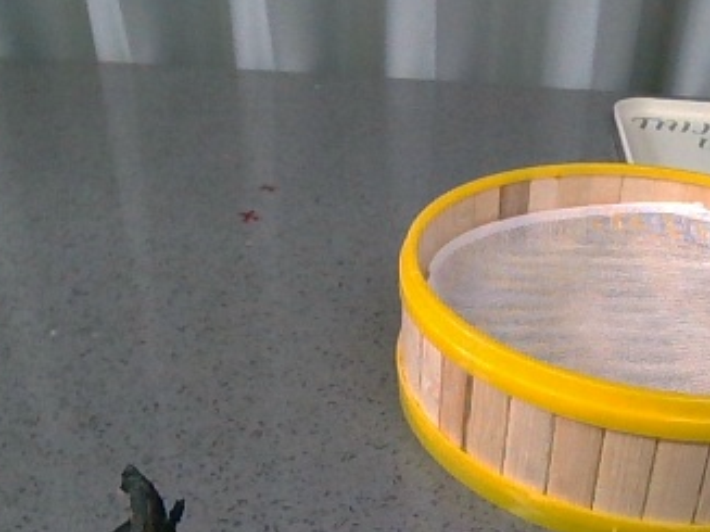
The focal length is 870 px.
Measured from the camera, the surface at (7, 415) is 38.2 centimetres away.
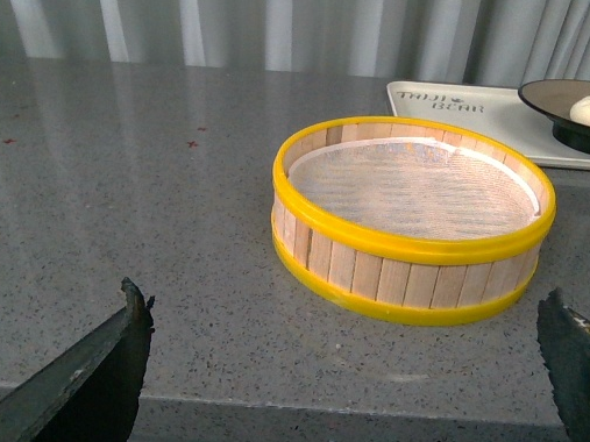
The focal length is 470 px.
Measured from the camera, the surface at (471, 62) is 82.3 centimetres away.
